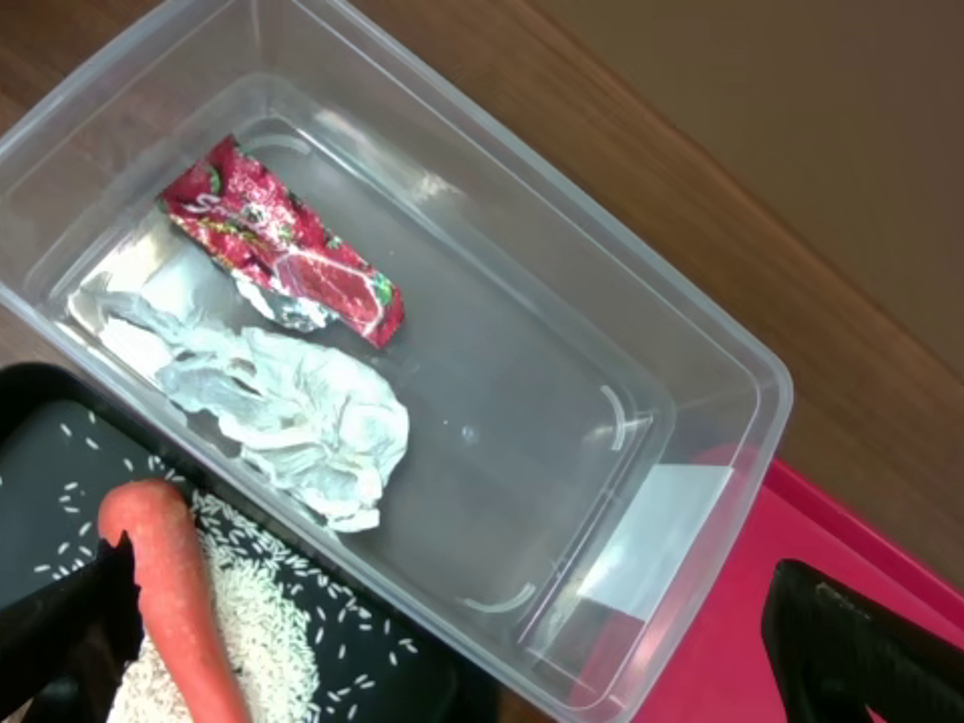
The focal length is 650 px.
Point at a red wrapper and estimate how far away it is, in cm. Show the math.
Pixel: (231, 203)
Edge pixels: (191, 168), (384, 345)
Size in the image = √((384 - 191)² + (345 - 168)²) = 262 px
Physical size ≈ 13.7 cm
Distance from the camera = focal length · physical size / size in the image = 650 · 13.7 / 262 = 34.0 cm
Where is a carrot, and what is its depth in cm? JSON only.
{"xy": [145, 513], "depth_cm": 28.3}
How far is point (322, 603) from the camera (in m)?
0.323
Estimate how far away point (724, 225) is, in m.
0.441
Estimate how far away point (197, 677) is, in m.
0.283
